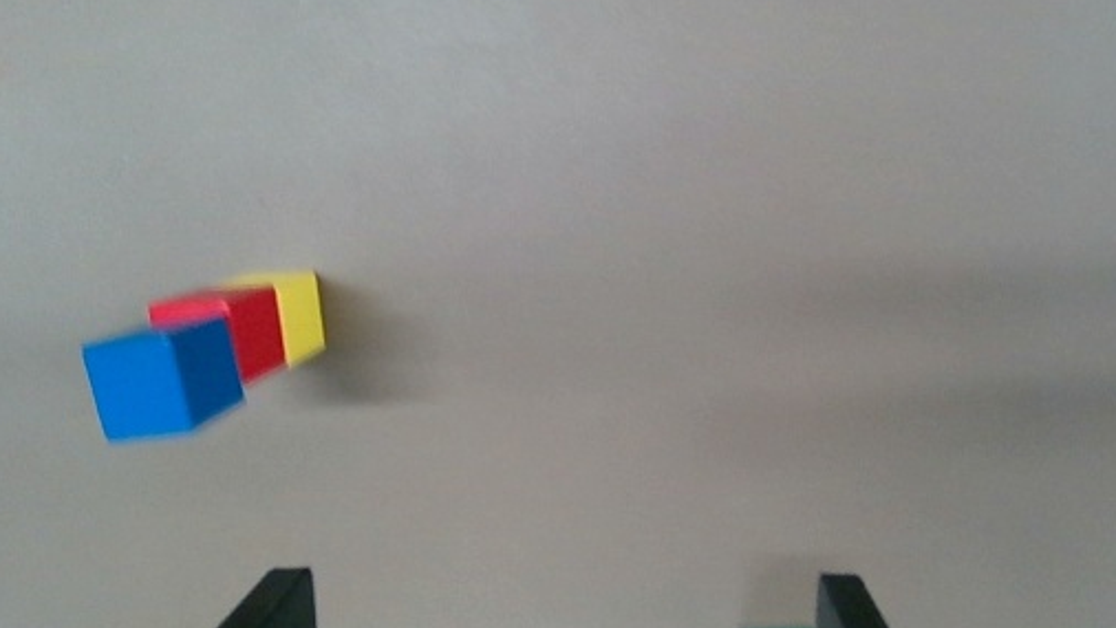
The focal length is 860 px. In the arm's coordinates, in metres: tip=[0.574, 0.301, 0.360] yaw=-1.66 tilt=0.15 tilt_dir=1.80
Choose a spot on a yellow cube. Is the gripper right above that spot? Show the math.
Yellow cube: at (301, 305)
Spot straight below the gripper: (693, 286)
Gap right in the picture ≈ -0.241 m
Gap up in the picture ≈ -0.009 m
Picture right, in the arm's axes = (cos(yaw), sin(yaw)) = (cos(-1.66), sin(-1.66)) = (-0.089, -0.996)
Picture up, in the arm's axes = (-sin(yaw), cos(yaw)) = (0.996, -0.089)
Move = gap right × picture right + gap up × picture up = -0.241 × (-0.089, -0.996) + (-0.009) × (0.996, -0.089) = (0.012, 0.241) m
New position = tip + move = (0.574, 0.301) + (0.012, 0.241) = (0.586, 0.542) m
Length of the move = √(0.012² + 0.241²) = 0.241 m
Lined up (within 0.02 m)? 0.241 ≥ 0.02, so no
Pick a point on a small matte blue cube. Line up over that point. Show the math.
Small matte blue cube: at (164, 380)
Spot straight below the gripper: (693, 286)
Gap right in the picture ≈ -0.247 m
Gap up in the picture ≈ -0.023 m
Picture right, in the arm's axes = (cos(yaw), sin(yaw)) = (cos(-1.66), sin(-1.66)) = (-0.089, -0.996)
Picture up, in the arm's axes = (-sin(yaw), cos(yaw)) = (0.996, -0.089)
Move = gap right × picture right + gap up × picture up = -0.247 × (-0.089, -0.996) + (-0.023) × (0.996, -0.089) = (-0.001, 0.248) m
New position = tip + move = (0.574, 0.301) + (-0.001, 0.248) = (0.573, 0.549) m
Length of the move = √((-0.001)² + 0.248²) = 0.248 m
Lined up already (within 0.02 m)? 0.248 ≥ 0.02, so no
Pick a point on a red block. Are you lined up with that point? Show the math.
Red block: at (252, 309)
Spot straight below the gripper: (693, 286)
Gap right in the picture ≈ -0.241 m
Gap up in the picture ≈ -0.001 m
Picture right, in the arm's axes = (cos(yaw), sin(yaw)) = (cos(-1.66), sin(-1.66)) = (-0.089, -0.996)
Picture up, in the arm's axes = (-sin(yaw), cos(yaw)) = (0.996, -0.089)
Move = gap right × picture right + gap up × picture up = -0.241 × (-0.089, -0.996) + (-0.001) × (0.996, -0.089) = (0.020, 0.240) m
New position = tip + move = (0.574, 0.301) + (0.020, 0.240) = (0.594, 0.541) m
Length of the move = √(0.020² + 0.240²) = 0.241 m
Lined up (within 0.02 m)? 0.241 ≥ 0.02, so no
